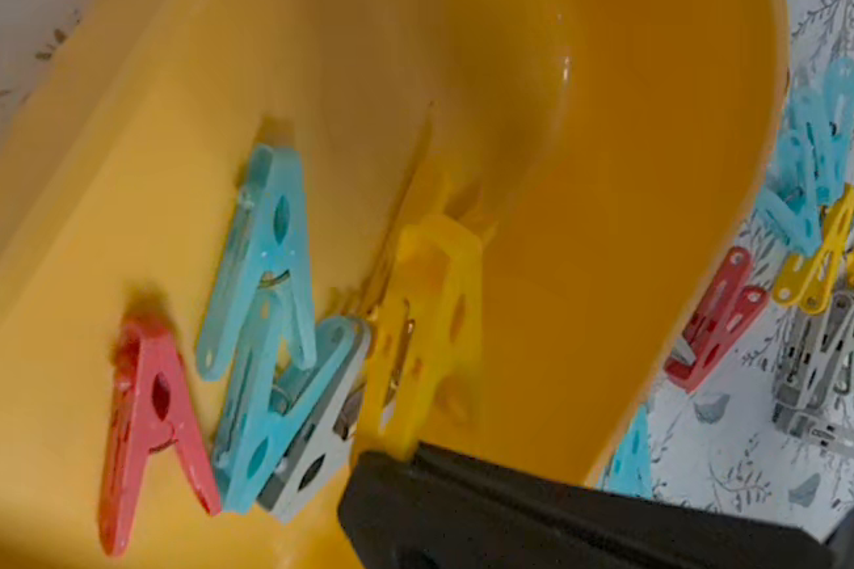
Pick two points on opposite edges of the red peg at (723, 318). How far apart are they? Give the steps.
Actual size ≈ 5.3 cm
Edges: (683, 390), (750, 272)
Size in the image = √((750 - 683)² + (390 - 272)²) = 136 px
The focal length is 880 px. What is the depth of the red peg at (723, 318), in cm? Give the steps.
Distance from the camera = focal length · actual size / size in the image = 880 · 5.3 / 136 = 34.3 cm
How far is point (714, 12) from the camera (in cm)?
22.3
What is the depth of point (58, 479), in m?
0.21
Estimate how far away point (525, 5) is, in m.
0.25
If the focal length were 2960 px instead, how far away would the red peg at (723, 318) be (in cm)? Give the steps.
Distance from the camera = focal length · actual size / size in the image = 2960 · 5.3 / 136 = 115.4 cm
